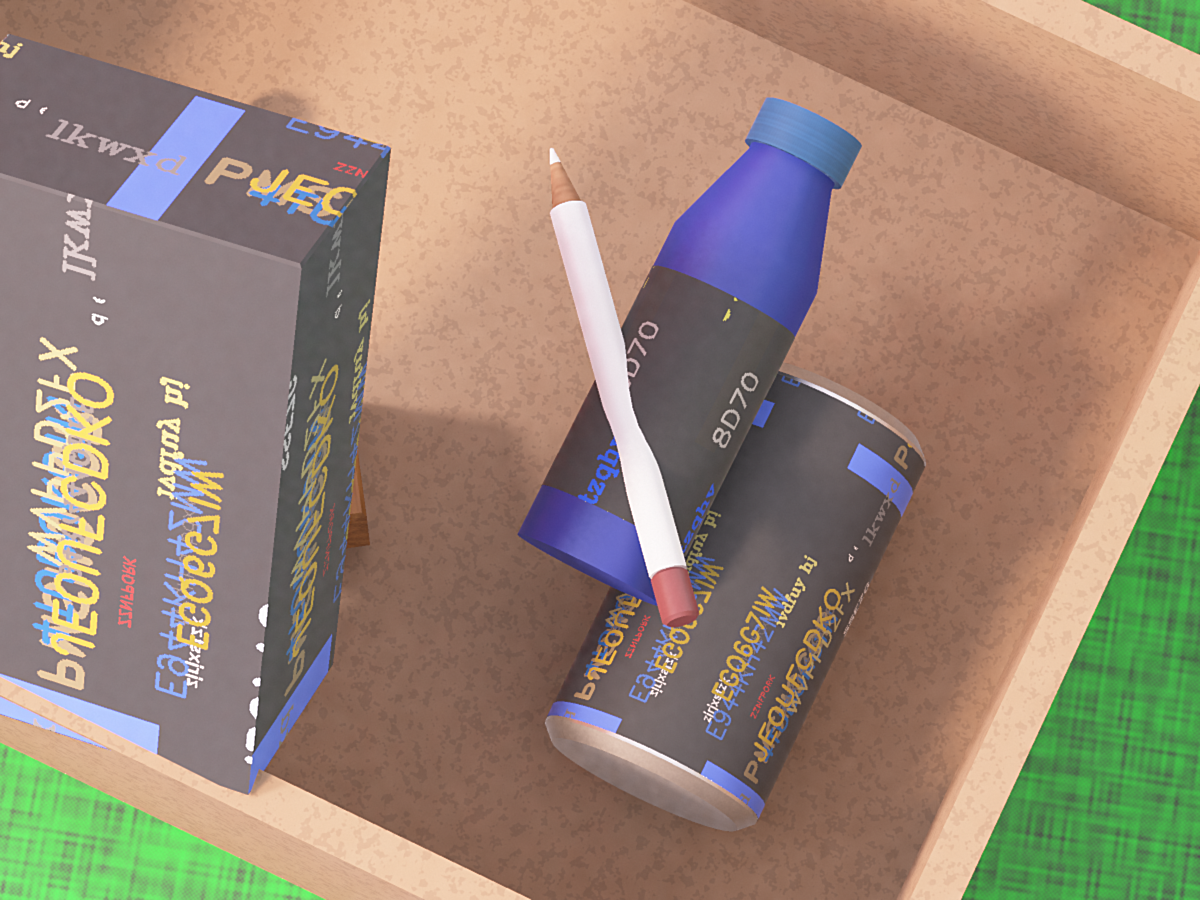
(1) What's the camera's distance to point (x=240, y=165)? Reply in plain English.
Solution: 1.17m or so.
(2) depth from camera for the can at pixel (x=759, y=609)
Reply in plain English.
Solution: The camera is 1.31m from the can at pixel (x=759, y=609).
(3) Depth of the bottle at pixel (x=700, y=346) from the viewer? Reply in plain English.
Solution: 1.29m from the camera.
(4) Can you tell how far the pen at pixel (x=619, y=403) is from the camera? Reply in plain English.
Solution: Around 1.29m.
(5) Can you tell if point (x=1117, y=317) is more than 3m away from the camera? Answer yes or no.
Solution: No
(6) Please report the distance between the lens and point (x=44, y=862). Reply in plain English.
Solution: Maybe 1.36m.
